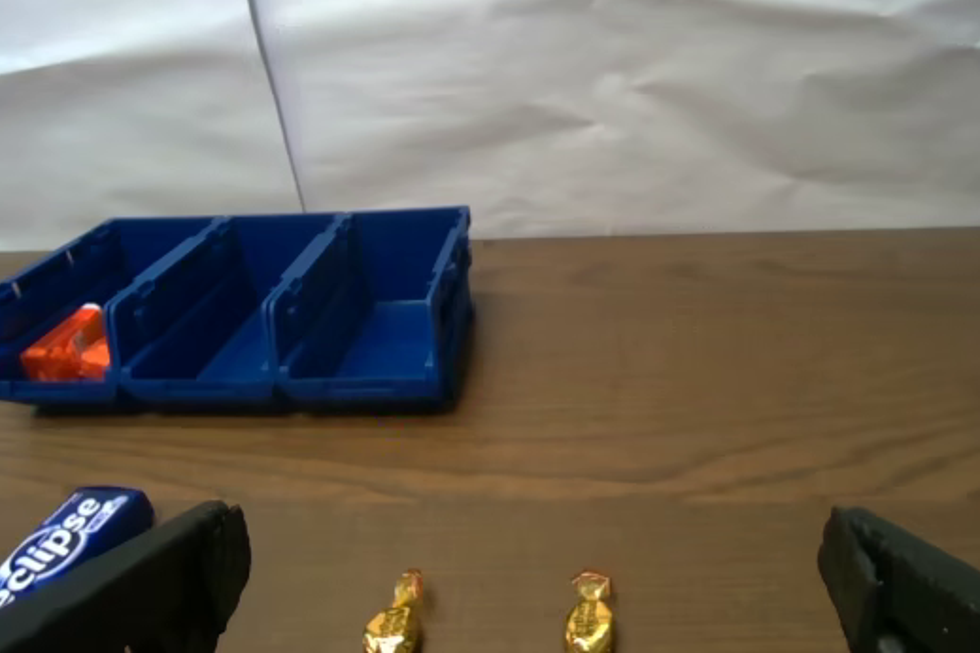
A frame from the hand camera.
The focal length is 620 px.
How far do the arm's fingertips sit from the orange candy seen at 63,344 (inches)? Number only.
17.1
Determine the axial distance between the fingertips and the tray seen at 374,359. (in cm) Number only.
29.6
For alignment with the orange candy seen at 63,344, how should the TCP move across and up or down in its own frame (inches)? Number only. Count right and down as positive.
-12.5, 5.2
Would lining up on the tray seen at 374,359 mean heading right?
no
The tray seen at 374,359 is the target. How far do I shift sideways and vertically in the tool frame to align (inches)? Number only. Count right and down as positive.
-4.8, 6.2
